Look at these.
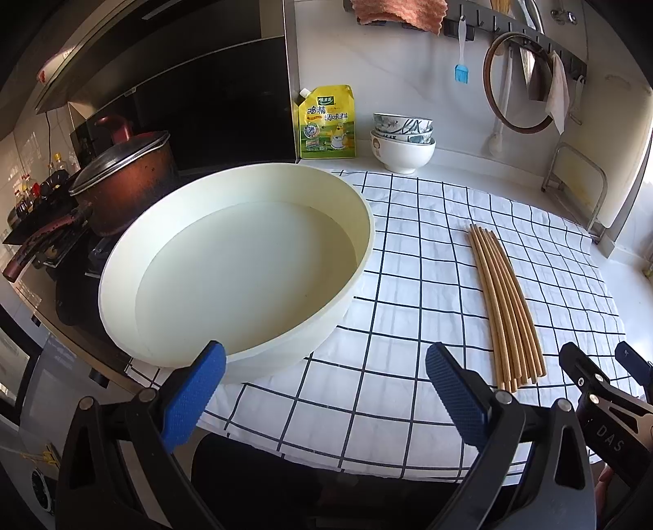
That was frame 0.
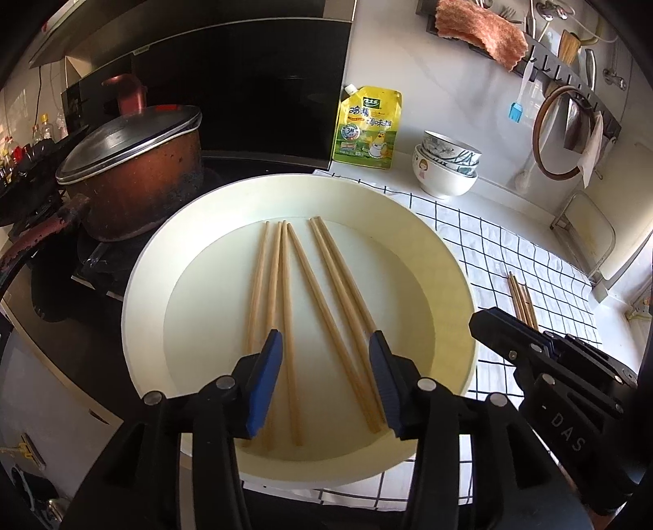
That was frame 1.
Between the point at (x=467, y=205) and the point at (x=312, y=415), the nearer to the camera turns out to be the point at (x=312, y=415).
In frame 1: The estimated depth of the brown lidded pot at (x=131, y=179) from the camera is 163 mm.
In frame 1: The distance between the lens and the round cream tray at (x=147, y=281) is 174 mm.
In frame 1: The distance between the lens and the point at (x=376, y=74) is 368 mm.
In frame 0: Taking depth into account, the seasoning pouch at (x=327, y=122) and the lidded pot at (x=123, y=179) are 427 mm apart.
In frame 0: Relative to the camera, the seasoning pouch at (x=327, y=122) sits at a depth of 483 mm.
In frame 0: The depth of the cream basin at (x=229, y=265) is 260 mm.
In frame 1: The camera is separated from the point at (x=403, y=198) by 396 mm.
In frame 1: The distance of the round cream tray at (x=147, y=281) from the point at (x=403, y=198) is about 383 mm.
